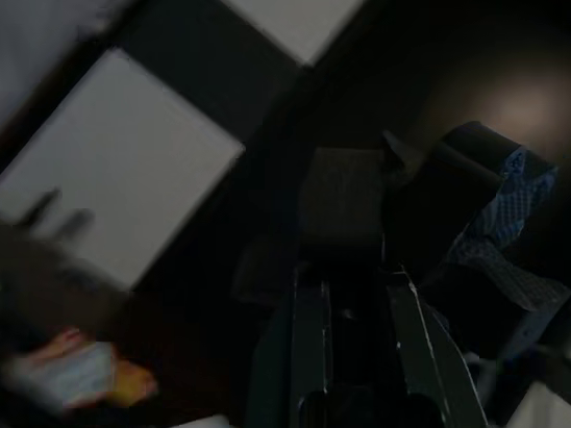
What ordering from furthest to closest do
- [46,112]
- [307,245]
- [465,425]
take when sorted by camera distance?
[46,112] → [307,245] → [465,425]

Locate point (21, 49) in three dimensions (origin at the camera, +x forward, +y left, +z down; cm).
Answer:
(93.7, 57.7, -36.1)

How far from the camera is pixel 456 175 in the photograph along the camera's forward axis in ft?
0.336

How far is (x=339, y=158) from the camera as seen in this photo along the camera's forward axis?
11.6cm

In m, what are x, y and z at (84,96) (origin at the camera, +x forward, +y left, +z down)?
(0.934, 0.438, -0.257)

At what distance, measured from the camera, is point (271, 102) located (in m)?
1.014

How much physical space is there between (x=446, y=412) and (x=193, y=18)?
1078 millimetres

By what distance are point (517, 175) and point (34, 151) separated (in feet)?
3.273

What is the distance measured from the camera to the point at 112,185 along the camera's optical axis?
926mm

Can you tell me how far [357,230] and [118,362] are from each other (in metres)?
0.361

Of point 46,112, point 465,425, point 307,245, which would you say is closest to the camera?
point 465,425

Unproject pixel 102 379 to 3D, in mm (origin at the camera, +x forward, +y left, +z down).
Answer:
(348, 148, 134)

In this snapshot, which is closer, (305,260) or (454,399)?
(454,399)

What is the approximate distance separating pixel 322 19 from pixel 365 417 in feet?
3.631

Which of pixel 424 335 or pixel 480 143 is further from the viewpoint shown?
pixel 480 143

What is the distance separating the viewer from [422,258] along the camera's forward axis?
0.350 ft

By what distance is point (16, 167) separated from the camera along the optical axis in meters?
0.897

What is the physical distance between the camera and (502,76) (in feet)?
3.861

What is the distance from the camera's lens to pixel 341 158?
0.116m

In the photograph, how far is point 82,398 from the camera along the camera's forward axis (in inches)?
12.97

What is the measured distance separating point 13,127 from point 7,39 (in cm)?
19.2

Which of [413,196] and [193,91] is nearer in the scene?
[413,196]

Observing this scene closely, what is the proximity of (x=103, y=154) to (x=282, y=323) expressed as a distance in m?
0.949
